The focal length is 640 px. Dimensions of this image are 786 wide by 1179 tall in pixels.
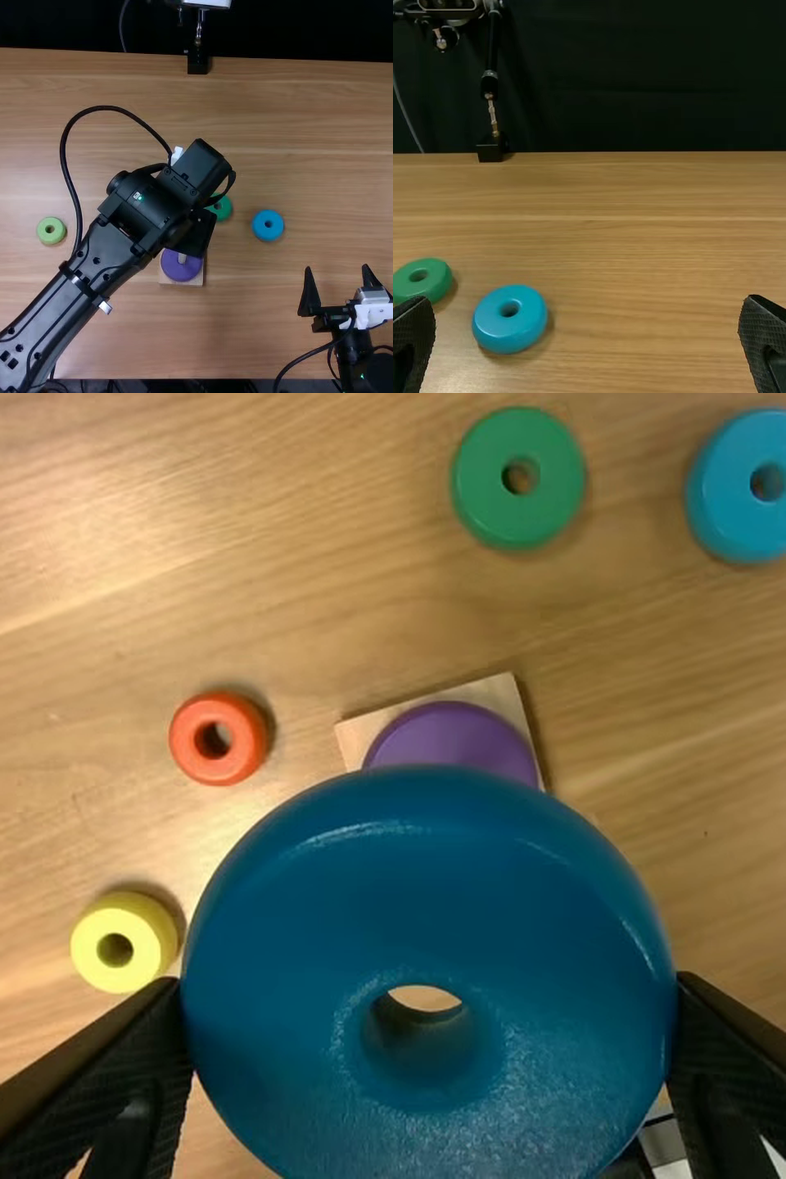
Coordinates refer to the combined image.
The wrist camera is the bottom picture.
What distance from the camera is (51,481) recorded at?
288mm

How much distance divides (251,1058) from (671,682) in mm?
279

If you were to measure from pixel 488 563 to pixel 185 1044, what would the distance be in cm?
25.9

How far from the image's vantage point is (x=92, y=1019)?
0.334 m

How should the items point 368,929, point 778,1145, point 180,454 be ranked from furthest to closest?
point 180,454
point 368,929
point 778,1145

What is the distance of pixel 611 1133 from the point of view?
0.267ft

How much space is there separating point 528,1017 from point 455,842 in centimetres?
2.5

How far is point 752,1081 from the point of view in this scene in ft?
0.203

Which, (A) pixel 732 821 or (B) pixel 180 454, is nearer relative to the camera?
(B) pixel 180 454

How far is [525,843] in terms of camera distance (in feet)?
0.239

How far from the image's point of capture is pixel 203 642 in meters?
0.300

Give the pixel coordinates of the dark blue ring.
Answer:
(428, 869)

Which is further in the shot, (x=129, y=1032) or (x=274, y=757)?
(x=274, y=757)

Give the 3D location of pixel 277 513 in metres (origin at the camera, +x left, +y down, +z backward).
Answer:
(0.052, -0.123, -0.290)

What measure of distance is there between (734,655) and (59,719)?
32.3 centimetres

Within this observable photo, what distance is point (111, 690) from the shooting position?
305 millimetres

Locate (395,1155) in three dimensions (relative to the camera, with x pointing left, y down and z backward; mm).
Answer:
(0, 50, -86)

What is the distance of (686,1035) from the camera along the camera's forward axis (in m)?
0.069
